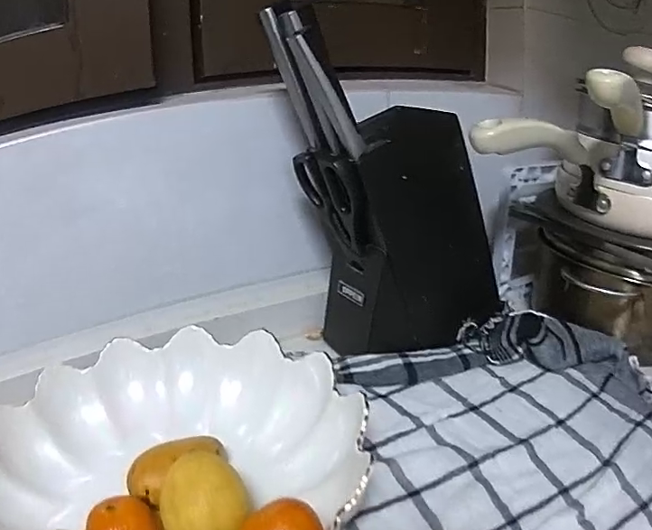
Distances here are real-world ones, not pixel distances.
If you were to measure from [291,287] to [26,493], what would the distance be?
0.325 m

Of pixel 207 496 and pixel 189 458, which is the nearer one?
pixel 207 496

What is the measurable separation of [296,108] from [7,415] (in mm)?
338

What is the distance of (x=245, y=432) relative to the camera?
1.325 ft

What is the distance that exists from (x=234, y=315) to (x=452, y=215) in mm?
228

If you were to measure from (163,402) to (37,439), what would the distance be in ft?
0.350

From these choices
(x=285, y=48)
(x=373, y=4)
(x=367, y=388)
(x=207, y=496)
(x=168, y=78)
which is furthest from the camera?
(x=373, y=4)

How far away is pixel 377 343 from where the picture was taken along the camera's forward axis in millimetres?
492

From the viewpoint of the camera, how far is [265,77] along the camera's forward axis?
1.842 feet

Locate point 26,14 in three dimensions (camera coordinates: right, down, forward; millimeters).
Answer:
(-260, -241, 414)

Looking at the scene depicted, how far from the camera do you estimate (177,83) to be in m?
0.523

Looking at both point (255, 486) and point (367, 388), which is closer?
point (255, 486)

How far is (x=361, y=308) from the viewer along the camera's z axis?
1.629 ft

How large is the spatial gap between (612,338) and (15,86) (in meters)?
0.598

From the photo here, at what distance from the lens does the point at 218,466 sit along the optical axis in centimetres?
30.6

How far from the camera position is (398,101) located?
56.7cm

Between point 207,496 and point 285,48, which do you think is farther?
point 285,48

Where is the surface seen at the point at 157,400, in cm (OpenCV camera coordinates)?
(-13.6, 10.4, 42.3)

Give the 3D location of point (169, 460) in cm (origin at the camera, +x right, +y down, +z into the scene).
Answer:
(-10.3, 12.3, 33.6)

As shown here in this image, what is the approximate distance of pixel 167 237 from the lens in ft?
1.648

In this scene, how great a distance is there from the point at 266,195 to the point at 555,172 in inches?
13.16

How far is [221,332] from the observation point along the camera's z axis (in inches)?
21.15

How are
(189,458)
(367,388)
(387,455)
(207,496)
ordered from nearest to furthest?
(207,496), (189,458), (387,455), (367,388)
